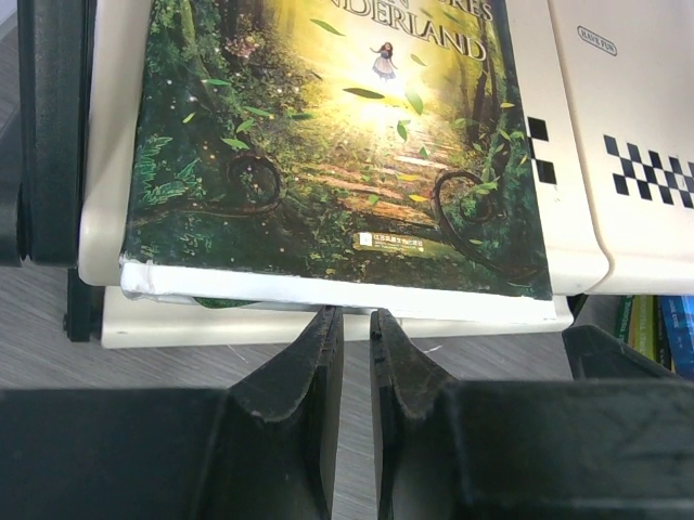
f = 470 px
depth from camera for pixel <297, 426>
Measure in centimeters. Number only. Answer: 6
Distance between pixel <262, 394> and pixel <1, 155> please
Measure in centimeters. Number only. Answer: 10
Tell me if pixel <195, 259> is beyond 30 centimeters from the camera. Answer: no
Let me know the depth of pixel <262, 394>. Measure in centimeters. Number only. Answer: 8
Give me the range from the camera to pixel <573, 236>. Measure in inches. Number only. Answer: 9
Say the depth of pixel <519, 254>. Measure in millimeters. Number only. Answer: 174
